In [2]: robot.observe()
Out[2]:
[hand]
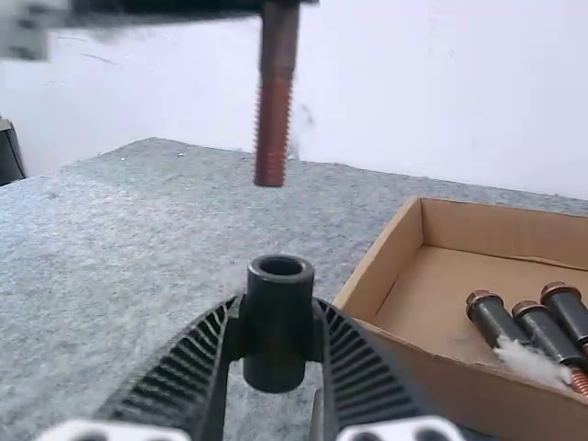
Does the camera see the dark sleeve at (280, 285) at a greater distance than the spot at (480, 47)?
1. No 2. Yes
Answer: 1
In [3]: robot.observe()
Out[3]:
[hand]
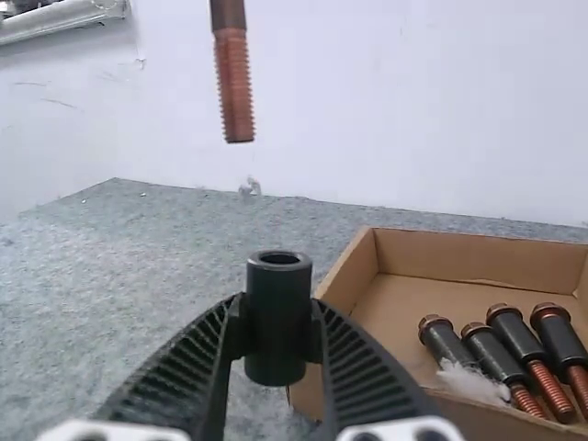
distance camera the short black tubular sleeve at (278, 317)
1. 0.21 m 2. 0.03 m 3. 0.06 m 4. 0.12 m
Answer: 4
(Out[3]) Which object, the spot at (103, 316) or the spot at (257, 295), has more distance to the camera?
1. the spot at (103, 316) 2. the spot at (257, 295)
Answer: 1
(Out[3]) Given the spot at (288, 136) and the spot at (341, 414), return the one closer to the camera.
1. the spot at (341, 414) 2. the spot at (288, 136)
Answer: 1
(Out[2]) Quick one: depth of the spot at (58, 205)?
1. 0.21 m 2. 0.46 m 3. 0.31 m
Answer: 2
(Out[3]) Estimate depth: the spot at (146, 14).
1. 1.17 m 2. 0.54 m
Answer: 2
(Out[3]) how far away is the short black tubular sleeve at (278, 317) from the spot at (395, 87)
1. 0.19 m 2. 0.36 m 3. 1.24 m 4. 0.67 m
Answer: 2
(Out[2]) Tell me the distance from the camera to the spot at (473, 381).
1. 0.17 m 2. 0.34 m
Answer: 1
